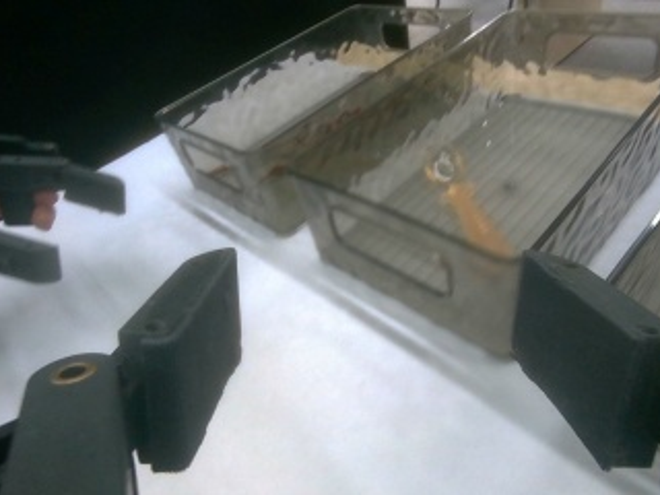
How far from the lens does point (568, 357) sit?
7.9cm

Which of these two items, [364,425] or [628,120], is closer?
[364,425]

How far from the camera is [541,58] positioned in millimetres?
381

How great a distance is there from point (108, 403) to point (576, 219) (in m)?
0.209

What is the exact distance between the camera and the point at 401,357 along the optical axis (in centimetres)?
24.6

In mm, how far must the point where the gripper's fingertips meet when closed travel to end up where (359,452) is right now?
137

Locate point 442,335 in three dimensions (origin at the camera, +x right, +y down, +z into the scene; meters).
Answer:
(0.063, 0.049, 0.251)

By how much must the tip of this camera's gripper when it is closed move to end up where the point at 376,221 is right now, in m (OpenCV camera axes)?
(0.014, -0.020, 0.119)

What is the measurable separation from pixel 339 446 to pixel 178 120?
1.029ft

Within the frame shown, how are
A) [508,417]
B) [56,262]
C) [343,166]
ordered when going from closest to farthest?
[508,417] < [56,262] < [343,166]

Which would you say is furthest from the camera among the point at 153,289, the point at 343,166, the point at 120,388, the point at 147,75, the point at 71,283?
the point at 147,75

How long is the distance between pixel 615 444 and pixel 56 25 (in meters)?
0.851

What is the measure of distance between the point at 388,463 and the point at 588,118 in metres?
0.318

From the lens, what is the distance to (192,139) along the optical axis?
1.138 feet

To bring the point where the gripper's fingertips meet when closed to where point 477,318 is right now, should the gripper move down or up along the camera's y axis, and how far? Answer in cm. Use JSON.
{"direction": "down", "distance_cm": 2.8}

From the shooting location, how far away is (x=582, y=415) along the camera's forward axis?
76 millimetres

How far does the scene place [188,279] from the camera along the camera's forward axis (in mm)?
83

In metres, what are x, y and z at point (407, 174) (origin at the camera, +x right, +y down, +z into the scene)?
(0.062, -0.059, 0.359)

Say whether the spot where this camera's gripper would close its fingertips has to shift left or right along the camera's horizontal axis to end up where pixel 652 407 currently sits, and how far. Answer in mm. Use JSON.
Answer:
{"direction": "right", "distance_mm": 38}

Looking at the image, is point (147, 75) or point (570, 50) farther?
point (147, 75)

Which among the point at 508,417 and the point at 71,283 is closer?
the point at 508,417

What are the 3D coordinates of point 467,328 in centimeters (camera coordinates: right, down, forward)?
(7.1, 4.2, 23.2)

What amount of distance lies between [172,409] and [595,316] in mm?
68

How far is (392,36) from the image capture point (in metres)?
0.482

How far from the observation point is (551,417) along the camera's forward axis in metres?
0.205

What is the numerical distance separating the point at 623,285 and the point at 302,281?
19.1 centimetres

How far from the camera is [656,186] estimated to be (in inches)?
11.52
